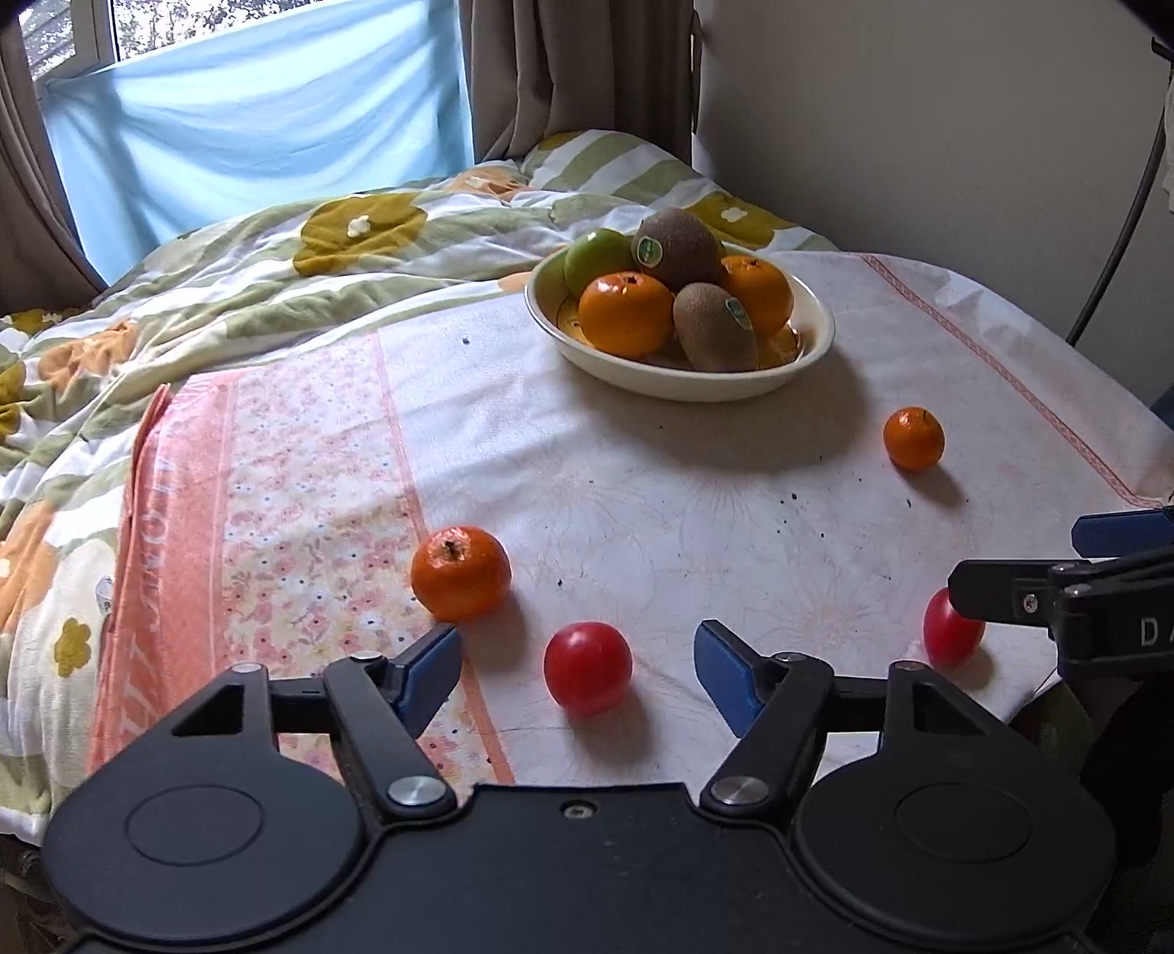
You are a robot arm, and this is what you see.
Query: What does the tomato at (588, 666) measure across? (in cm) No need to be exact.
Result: 3 cm
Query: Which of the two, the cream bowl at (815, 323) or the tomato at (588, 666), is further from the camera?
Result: the cream bowl
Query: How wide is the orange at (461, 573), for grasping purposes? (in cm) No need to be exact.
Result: 4 cm
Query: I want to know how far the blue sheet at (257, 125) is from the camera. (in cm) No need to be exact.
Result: 99 cm
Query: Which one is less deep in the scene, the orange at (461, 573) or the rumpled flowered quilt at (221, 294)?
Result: the orange
